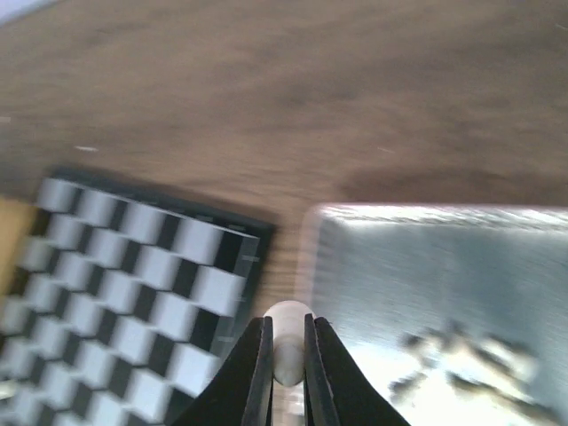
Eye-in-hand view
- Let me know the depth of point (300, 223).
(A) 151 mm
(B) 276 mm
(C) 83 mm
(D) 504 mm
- (B) 276 mm
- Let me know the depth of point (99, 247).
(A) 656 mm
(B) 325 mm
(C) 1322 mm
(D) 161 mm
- (B) 325 mm
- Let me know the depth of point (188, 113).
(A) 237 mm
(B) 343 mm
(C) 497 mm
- (B) 343 mm
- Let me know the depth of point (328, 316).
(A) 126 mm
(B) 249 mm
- (B) 249 mm
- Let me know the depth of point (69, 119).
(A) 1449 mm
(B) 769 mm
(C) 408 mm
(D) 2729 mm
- (C) 408 mm
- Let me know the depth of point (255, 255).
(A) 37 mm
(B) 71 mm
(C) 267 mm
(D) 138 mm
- (C) 267 mm
